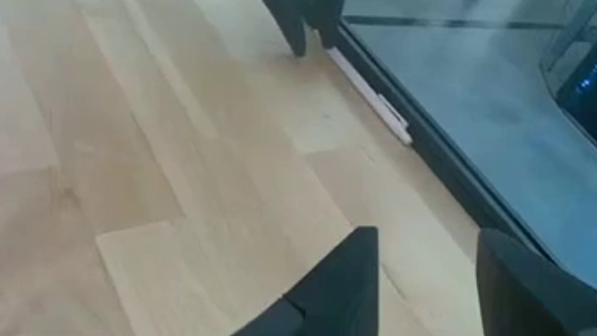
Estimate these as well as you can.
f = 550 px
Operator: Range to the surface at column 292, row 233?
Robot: The depth is 31.9 centimetres.
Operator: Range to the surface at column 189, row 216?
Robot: The depth is 30.3 centimetres.
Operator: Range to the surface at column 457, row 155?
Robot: The depth is 41.9 centimetres.
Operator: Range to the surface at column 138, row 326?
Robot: The depth is 24.8 centimetres.
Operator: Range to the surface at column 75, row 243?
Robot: The depth is 26.7 centimetres.
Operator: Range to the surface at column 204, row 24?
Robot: The depth is 44.7 centimetres.
